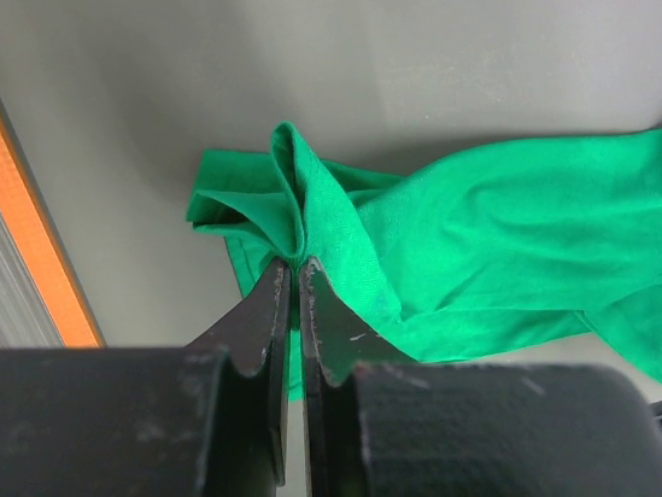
How far must the end effector move forward until its tips are level with the cloth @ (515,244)? Answer: about 0.123 meters
Based on this wrist cam shot, is the cloth left of where the TCP is now? Answer: no
